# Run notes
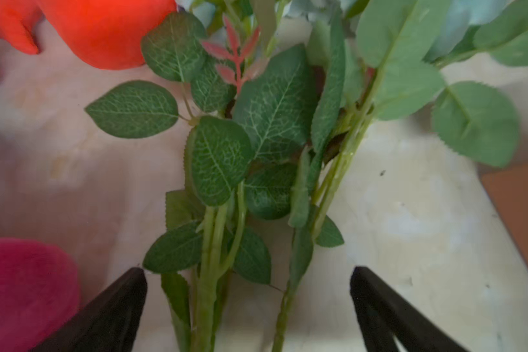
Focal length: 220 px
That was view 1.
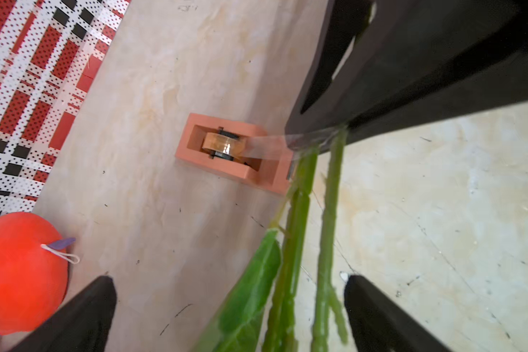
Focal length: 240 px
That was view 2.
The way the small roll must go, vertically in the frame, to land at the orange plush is down.
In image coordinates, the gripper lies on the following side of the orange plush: right.
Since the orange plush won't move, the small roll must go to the left in the image to meet it.
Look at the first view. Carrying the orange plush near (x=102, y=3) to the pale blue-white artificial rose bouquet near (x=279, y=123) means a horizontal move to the right in the frame.
